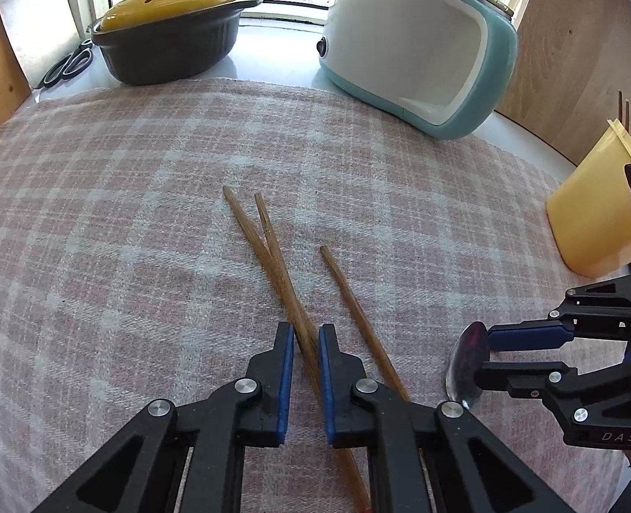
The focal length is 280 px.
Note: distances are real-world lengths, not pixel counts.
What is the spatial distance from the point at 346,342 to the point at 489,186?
198 mm

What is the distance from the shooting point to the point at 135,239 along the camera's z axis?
0.451 feet

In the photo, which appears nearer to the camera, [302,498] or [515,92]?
[302,498]

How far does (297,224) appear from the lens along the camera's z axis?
15.9 cm

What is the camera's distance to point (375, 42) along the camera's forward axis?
174mm

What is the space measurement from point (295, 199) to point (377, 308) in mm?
79

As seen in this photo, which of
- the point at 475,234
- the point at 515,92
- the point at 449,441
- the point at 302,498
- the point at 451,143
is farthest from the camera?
the point at 515,92

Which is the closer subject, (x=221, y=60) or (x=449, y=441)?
(x=449, y=441)

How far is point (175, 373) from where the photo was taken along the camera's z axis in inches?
4.48

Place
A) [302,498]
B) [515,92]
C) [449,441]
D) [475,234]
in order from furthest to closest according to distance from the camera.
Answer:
[515,92]
[475,234]
[302,498]
[449,441]

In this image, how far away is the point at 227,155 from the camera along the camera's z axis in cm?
17.5

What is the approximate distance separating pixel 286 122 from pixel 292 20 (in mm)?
293

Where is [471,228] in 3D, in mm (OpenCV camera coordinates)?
(118, -22, 188)

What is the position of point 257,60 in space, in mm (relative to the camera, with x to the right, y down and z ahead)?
(-61, -216, 248)

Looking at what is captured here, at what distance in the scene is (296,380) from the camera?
0.407ft

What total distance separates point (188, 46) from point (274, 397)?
0.27m

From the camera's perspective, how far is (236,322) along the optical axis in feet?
0.43

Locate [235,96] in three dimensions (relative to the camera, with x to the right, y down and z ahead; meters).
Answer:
(-0.067, -0.137, 0.205)

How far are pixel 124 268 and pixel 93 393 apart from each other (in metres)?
0.07

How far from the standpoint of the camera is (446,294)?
0.522 feet

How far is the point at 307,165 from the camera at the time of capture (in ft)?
0.59

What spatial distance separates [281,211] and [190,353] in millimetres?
94

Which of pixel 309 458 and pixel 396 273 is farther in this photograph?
pixel 396 273
